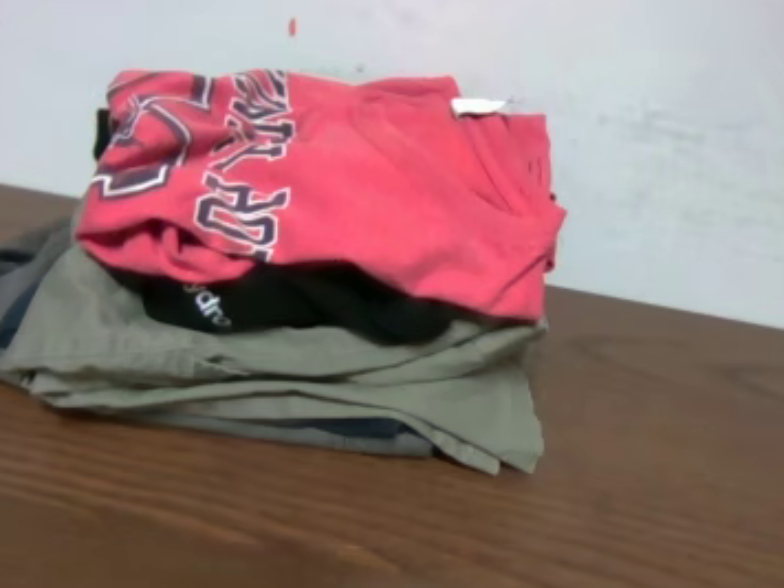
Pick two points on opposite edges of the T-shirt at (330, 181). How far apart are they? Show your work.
Physical span ≈ 23.1 cm
Endpoints: (101, 157), (558, 206)
Span in pixels = √((558 − 101)² + (206 − 157)²) = 460 px
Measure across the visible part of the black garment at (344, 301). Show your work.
Physical span ≈ 16.8 cm
Endpoints: (129, 287), (463, 310)
Span in pixels = √((463 − 129)² + (310 − 287)²) = 335 px
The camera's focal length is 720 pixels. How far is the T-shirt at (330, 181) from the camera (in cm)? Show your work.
Distance from the camera = focal length × physical span ÷ span in pixels = 720 × 23.1 ÷ 460 = 36.2 cm
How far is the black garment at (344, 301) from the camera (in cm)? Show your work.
Distance from the camera = focal length × physical span ÷ span in pixels = 720 × 16.8 ÷ 335 = 36.1 cm
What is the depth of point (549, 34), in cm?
53.5
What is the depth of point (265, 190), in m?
0.357
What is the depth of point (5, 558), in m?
0.293
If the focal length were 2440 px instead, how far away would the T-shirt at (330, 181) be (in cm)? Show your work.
Distance from the camera = focal length × physical span ÷ span in pixels = 2440 × 23.1 ÷ 460 = 122.5 cm
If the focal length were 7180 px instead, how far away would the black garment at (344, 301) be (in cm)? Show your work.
Distance from the camera = focal length × physical span ÷ span in pixels = 7180 × 16.8 ÷ 335 = 360.1 cm
